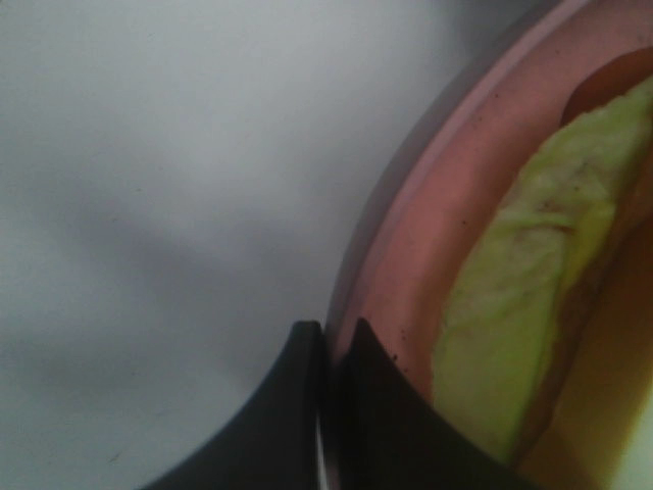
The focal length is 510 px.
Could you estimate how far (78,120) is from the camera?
18.5 cm

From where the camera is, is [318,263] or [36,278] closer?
[36,278]

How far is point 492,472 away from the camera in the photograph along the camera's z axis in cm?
6.3

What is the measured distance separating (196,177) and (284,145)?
0.038 meters

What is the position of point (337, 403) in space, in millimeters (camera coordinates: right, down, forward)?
(2, 35, 101)

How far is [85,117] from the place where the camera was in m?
0.186

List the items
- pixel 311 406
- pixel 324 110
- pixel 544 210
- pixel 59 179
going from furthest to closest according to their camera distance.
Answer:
1. pixel 324 110
2. pixel 59 179
3. pixel 544 210
4. pixel 311 406

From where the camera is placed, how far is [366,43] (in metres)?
0.208

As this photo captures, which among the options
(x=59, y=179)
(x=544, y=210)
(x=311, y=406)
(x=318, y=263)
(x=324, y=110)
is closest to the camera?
(x=311, y=406)

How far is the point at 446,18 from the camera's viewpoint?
0.215 metres

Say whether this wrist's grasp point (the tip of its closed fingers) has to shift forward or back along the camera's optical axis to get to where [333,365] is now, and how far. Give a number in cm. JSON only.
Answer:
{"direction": "back", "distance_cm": 1.9}

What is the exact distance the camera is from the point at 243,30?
192 millimetres

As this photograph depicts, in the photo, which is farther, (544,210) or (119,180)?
(119,180)

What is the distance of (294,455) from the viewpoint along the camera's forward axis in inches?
2.61

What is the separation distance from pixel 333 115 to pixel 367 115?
0.052ft

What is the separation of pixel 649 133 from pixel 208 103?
14.6cm

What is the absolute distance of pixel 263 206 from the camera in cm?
21.9

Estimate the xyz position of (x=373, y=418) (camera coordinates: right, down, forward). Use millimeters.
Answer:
(7, 29, 77)

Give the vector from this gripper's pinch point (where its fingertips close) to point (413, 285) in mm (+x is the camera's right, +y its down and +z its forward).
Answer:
(21, -17, 3)

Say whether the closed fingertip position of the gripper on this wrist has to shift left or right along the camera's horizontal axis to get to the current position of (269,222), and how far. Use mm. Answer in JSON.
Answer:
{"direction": "left", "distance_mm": 25}

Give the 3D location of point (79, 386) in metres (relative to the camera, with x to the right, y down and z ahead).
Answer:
(-0.107, 0.070, 0.222)

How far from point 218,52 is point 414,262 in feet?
0.391

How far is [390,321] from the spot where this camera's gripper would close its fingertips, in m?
0.018

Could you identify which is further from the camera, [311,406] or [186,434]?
[186,434]

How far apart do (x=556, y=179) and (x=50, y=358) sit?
204 millimetres

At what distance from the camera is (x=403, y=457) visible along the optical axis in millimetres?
66

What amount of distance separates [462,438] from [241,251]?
0.162 meters
